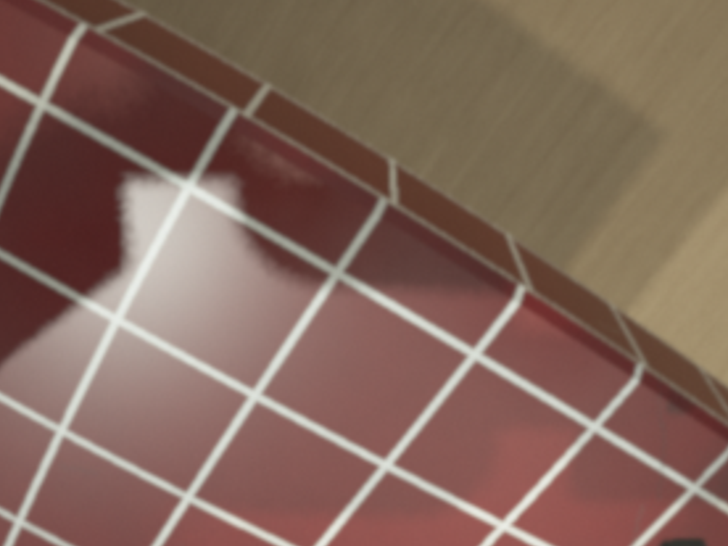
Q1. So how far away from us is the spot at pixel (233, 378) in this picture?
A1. Judging by eye, the spot at pixel (233, 378) is 13 cm from the camera.

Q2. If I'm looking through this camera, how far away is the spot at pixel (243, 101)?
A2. The depth of the spot at pixel (243, 101) is 12 cm.

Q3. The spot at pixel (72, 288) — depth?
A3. Looking through the camera, the spot at pixel (72, 288) is about 12 cm away.

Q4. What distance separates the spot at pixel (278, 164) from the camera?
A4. The distance between the lens and the spot at pixel (278, 164) is 11 cm.

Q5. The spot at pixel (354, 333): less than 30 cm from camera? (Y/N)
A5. Y

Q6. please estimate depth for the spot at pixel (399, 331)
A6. Seen from the camera, the spot at pixel (399, 331) lies at a depth of 12 cm.

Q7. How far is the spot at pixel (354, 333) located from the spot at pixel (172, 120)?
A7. The distance from the spot at pixel (354, 333) to the spot at pixel (172, 120) is 4 cm.

